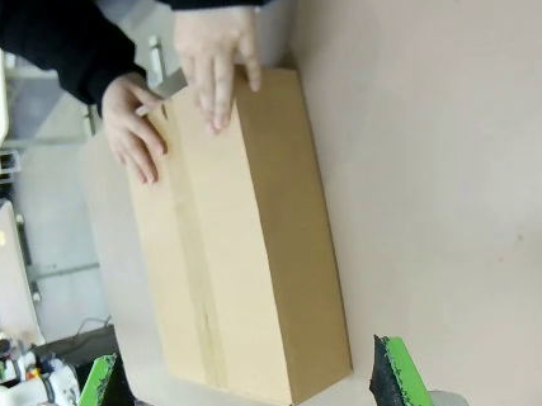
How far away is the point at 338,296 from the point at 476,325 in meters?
0.16

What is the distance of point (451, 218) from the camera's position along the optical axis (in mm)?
392

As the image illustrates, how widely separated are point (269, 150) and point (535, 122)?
0.24 metres

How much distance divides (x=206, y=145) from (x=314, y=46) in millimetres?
154

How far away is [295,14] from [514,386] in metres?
0.43

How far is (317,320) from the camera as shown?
466 mm

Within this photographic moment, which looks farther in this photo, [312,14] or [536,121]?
[312,14]

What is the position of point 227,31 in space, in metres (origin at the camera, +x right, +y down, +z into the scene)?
(-0.034, -0.149, 0.380)

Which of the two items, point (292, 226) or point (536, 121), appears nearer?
point (536, 121)

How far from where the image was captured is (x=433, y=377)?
418 mm

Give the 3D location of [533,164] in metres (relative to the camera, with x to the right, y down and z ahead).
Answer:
(0.211, -0.036, 0.332)

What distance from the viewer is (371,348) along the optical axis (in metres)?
0.47

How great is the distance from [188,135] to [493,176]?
0.984ft

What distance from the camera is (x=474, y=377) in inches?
15.16

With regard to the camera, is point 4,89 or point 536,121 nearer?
point 536,121

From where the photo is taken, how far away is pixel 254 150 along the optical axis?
433 mm

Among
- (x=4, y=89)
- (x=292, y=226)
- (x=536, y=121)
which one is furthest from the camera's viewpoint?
(x=4, y=89)

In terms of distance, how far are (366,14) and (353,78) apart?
0.07 m

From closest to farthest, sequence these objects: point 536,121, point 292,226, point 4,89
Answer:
point 536,121 < point 292,226 < point 4,89

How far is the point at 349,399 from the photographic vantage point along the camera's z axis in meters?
0.50

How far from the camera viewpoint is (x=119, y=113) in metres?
0.50

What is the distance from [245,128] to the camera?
0.43 metres

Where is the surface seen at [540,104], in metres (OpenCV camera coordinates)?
(0.213, -0.082, 0.320)
